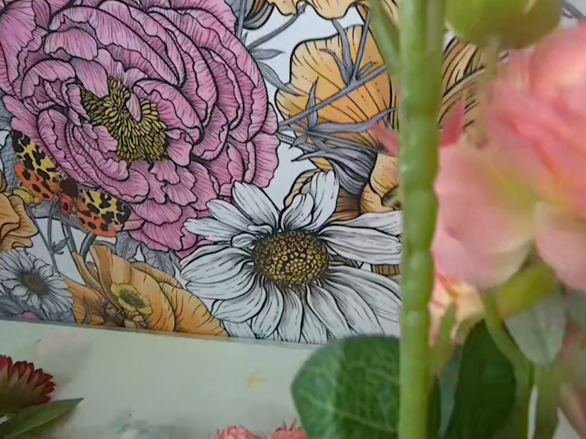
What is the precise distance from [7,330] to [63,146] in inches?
14.12

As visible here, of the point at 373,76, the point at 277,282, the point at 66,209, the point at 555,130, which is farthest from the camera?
the point at 66,209

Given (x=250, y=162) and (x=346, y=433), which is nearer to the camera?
(x=346, y=433)

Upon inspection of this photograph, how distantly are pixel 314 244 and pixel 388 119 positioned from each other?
18.4 cm

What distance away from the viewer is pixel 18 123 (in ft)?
2.069

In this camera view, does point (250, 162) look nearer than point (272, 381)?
Yes

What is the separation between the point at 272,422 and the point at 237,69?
14.44 inches

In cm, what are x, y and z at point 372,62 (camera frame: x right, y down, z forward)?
(7.6, -13.6, 42.1)

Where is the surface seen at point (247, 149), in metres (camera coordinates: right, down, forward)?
(-0.042, -0.071, 0.528)

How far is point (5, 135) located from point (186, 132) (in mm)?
241

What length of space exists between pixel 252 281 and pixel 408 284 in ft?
1.890

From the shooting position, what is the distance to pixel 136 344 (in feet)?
2.461

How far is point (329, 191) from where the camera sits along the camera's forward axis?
0.517 meters

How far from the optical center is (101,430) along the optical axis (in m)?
0.634

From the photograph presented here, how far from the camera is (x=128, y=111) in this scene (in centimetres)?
55.9

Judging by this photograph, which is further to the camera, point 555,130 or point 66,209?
point 66,209

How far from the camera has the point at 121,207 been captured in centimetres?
64.9

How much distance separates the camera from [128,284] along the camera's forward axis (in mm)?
734

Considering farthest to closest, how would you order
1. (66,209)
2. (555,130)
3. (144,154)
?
(66,209), (144,154), (555,130)

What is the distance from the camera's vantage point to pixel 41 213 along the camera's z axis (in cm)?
71.2

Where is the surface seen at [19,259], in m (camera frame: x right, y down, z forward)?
(-0.373, 0.050, 0.790)

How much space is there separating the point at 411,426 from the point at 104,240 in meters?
0.669

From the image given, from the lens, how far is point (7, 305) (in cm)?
88.9
